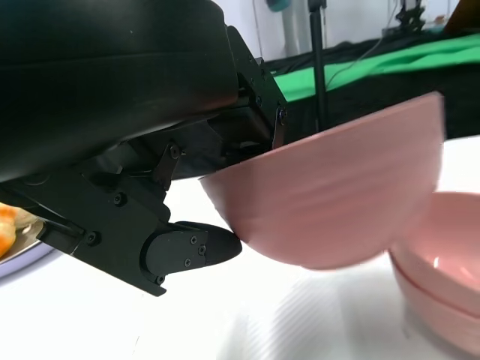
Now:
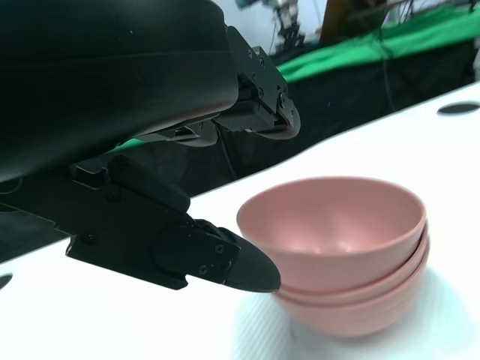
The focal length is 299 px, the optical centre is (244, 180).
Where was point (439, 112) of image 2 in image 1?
out of view
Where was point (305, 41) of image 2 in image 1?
[424, 29]
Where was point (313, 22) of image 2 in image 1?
[441, 9]
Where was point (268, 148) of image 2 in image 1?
hidden
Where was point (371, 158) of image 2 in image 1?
out of view
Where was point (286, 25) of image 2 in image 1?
[408, 8]
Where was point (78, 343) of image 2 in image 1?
[180, 274]
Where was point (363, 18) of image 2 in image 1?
out of view
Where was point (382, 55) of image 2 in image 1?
out of view
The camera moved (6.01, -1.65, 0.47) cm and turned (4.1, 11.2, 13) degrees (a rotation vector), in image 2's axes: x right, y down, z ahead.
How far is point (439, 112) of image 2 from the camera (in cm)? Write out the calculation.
Match in image 1: out of view, so can't triangulate
Depth by eye ≈ 49.3 cm
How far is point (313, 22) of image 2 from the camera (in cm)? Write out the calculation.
Match in image 1: (441, 9)
Lens distortion: small
Without the rotation = (441, 9) rotated by (-4.1, -11.2, -13) degrees = (326, 21)
Disparity in x = 326 − 313 = 13 px
Pixels from centre = 326 − 244 = 82 px
Depth = (focal length × move right − pixels from centre × move ahead) ÷ disparity = (299 × 6.01 − 82 × 0.47) ÷ 13 = (1796.99 − 38.54) ÷ 13 = 1758.45 ÷ 13 = 135.3 cm
